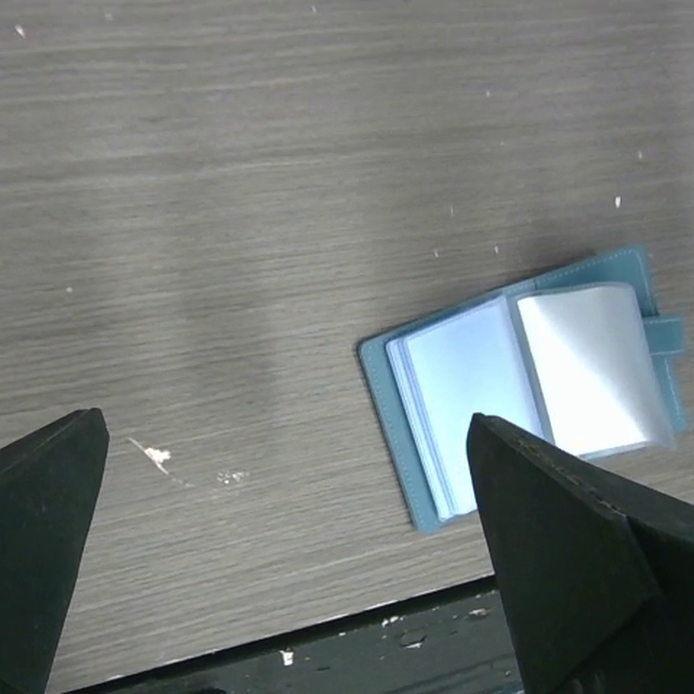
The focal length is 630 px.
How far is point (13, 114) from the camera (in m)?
0.26
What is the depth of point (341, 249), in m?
0.30
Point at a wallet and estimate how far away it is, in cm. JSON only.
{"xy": [550, 353], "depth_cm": 31.9}
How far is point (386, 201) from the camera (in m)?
0.30
